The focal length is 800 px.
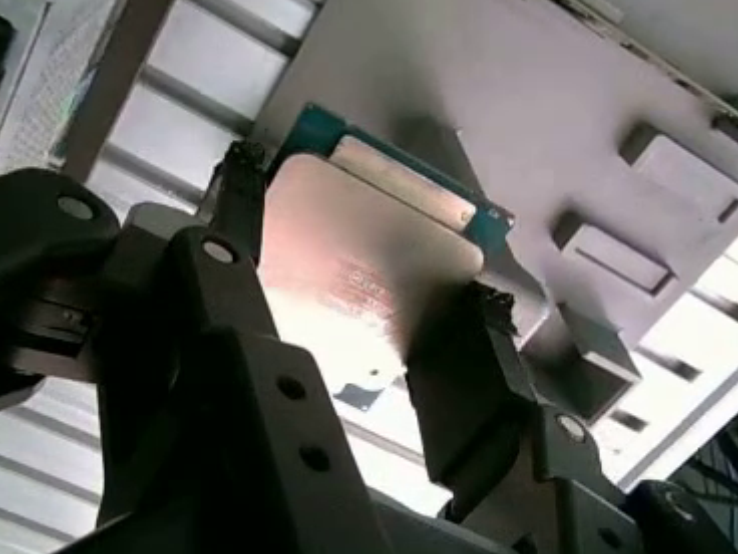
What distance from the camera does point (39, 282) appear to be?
0.097m

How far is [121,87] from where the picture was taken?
1.037ft

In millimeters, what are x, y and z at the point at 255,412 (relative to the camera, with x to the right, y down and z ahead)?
(-11, 14, 79)

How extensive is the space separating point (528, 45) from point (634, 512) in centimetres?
25.7

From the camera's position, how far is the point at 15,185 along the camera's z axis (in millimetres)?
101

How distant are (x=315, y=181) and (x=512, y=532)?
6.6cm

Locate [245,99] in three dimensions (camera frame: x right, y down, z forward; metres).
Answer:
(-0.053, -0.076, 0.342)

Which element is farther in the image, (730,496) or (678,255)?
(730,496)

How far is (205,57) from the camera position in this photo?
0.332 m

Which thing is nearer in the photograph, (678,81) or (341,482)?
(341,482)

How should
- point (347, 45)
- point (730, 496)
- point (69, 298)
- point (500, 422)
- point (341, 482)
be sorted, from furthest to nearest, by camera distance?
point (730, 496)
point (347, 45)
point (500, 422)
point (69, 298)
point (341, 482)

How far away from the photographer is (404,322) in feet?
0.503

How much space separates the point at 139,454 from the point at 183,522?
0.069 feet

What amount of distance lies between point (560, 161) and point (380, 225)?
236mm

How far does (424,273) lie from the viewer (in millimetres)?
149

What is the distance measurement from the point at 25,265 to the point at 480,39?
0.895 ft

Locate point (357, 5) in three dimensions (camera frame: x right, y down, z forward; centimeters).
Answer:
(-0.5, -10.8, 32.2)

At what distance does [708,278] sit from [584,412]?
91 mm

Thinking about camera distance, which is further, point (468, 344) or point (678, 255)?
point (678, 255)

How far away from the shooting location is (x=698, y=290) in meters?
0.409

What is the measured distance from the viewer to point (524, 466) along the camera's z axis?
0.369 feet

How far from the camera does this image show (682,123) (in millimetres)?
357

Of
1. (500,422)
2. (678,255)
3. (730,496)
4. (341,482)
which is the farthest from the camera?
(730,496)
